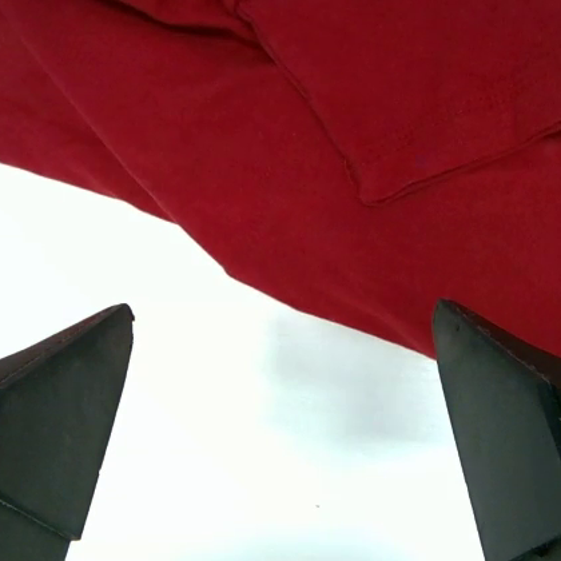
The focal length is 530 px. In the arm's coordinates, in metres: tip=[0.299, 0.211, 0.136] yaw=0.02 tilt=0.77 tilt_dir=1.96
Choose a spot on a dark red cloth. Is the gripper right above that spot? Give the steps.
Dark red cloth: pixel (388, 119)
Going straight down, the gripper lands at: (351, 262)
Gap right in the picture ≈ 0.015 m
Gap up in the picture ≈ 0.058 m
Picture right, in the arm's axes = (cos(yaw), sin(yaw)) = (cos(0.02), sin(0.02)) = (1.000, 0.020)
Picture up, in the arm's axes = (-sin(yaw), cos(yaw)) = (-0.020, 1.000)
Move = gap right × picture right + gap up × picture up = 0.015 × (1.000, 0.020) + 0.058 × (-0.020, 1.000) = (0.014, 0.058) m
Target = tip + move = (0.299, 0.211) + (0.014, 0.058) = (0.313, 0.269) m
Length of the move = √(0.014² + 0.058²) = 0.060 m
Lined up (within 0.02 m)? 0.060 ≥ 0.02, so no
